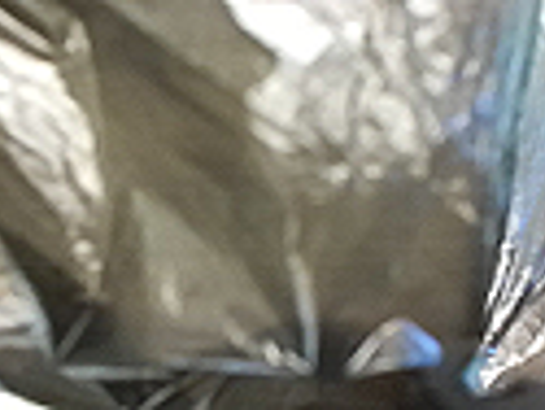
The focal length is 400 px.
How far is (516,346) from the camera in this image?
0.123 meters

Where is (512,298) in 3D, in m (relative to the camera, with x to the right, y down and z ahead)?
(0.072, 0.028, 0.114)

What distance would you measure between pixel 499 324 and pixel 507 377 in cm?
2.6

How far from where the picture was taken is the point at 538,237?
117 millimetres

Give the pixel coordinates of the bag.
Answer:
(207, 207)

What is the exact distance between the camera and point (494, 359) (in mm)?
123

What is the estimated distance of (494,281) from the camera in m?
0.122

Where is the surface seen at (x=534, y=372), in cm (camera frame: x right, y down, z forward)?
(8.8, 5.6, 12.6)

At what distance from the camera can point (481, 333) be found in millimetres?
129

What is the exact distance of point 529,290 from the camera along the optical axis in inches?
4.72

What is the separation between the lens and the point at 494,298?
11.4cm

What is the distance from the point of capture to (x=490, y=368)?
0.397 feet
